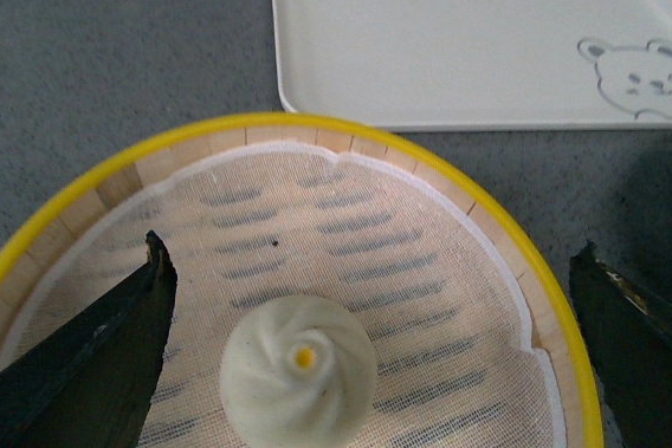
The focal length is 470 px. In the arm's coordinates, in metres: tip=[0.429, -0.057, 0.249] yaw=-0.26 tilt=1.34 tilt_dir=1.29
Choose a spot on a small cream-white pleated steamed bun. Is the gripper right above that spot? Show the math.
Small cream-white pleated steamed bun: pixel (298, 359)
Where the gripper would land: (330, 402)
Gap right in the picture: about -0.011 m
Gap up in the picture: about 0.011 m
Picture right, in the arm's axes = (cos(yaw), sin(yaw)) = (cos(-0.26), sin(-0.26)) = (0.966, -0.257)
Picture up, in the arm's axes = (-sin(yaw), cos(yaw)) = (0.257, 0.966)
Move = gap right * picture right + gap up * picture up = -0.011 * (0.966, -0.257) + 0.011 * (0.257, 0.966) = (-0.008, 0.013) m
Goal = tip + move = (0.429, -0.057) + (-0.008, 0.013) = (0.421, -0.044) m
Distance to move = sqrt((-0.008)^2 + 0.013^2) = 0.015 m
Lined up (within 0.02 m)? 0.015 < 0.02, so yes
